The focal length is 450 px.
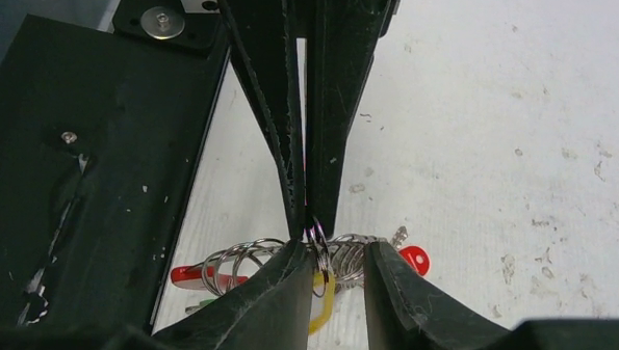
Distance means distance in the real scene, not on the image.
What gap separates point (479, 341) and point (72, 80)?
323mm

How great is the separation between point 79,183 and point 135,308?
0.283ft

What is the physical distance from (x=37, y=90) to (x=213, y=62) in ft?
0.376

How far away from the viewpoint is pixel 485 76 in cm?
38.6

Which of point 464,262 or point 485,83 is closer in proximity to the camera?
point 464,262

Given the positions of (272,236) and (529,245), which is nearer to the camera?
(272,236)

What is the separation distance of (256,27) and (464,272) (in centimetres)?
24.7

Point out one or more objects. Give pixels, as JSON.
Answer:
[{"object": "keyring", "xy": [241, 258]}, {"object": "yellow key", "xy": [325, 314]}, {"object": "red key", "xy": [415, 258]}]

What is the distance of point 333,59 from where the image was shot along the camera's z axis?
0.396 ft

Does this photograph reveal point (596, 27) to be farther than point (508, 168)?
Yes

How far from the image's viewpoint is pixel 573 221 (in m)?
0.338

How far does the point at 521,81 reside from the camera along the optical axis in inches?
15.39

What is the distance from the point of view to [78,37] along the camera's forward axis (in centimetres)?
33.1

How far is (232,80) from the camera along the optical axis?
340mm

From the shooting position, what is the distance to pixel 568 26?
0.433 metres

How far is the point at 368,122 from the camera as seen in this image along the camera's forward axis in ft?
1.131

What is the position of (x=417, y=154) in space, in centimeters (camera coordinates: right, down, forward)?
(8.3, -1.6, 34.0)

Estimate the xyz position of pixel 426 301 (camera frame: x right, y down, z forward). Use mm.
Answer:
(23, 25, 88)
